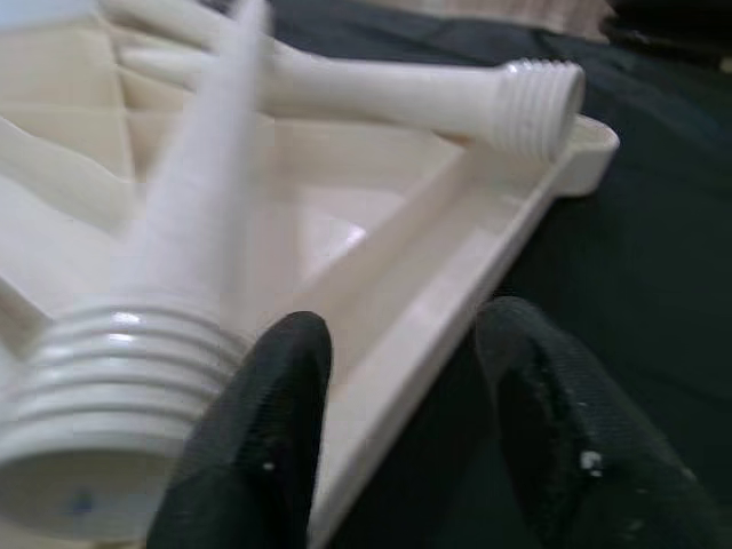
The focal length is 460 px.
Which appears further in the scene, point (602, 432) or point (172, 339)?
point (172, 339)

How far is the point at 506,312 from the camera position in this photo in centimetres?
8.7

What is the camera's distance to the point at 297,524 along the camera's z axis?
65 mm

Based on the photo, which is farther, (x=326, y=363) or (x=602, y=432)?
(x=326, y=363)

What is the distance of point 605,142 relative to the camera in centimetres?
23.0

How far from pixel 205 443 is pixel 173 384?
0.079ft

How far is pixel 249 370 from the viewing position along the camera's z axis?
0.072 m

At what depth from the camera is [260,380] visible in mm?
70

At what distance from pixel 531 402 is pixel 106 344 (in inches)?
2.89

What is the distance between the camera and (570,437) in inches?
2.39

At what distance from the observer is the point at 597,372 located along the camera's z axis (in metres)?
0.070

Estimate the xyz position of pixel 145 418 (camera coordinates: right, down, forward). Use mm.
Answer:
(-36, 24, 76)

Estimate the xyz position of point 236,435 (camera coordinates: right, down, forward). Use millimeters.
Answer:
(-17, 22, 61)

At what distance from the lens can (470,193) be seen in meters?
0.223

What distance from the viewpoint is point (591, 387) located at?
66mm

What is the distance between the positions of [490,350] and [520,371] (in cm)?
1.4

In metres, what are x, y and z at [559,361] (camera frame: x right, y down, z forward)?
(0.029, 0.014, 0.070)

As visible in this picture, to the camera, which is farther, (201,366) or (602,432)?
(201,366)

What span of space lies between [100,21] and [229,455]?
1.037ft

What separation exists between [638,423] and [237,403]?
55mm
